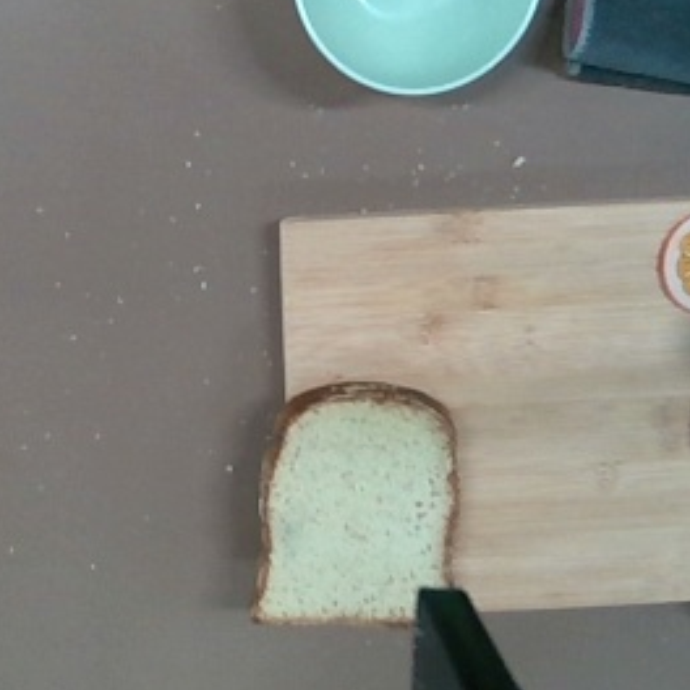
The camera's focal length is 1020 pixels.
Ignoring the half of the frame that the part of the cutting board at (x=531, y=317) is missing from, which half remains to look at, left or right? right
Of the two upright gridlines in a rule-of-thirds overlay, which one, left or right, is closer to the cutting board at (x=531, y=317)? right
